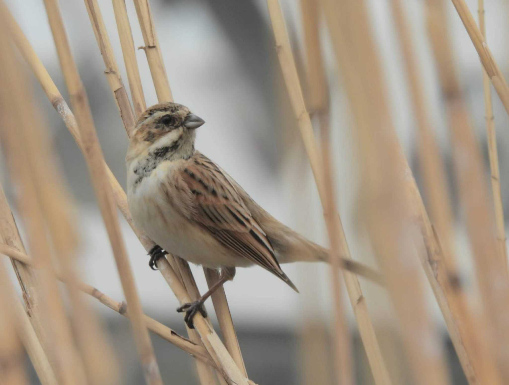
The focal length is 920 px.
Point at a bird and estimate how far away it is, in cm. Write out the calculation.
Location: (204, 206)
Edge pixels: (129, 143), (379, 281)
Apparent size = sqrt((379 - 129)**2 + (281 - 143)**2) = 286 px
Actual size ~ 13.8 cm
Depth = focal length * actual size / apparent size = 920 * 13.8 / 286 = 44.4 cm
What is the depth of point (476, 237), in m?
0.277
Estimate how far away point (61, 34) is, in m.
0.280
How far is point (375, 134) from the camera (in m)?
0.261
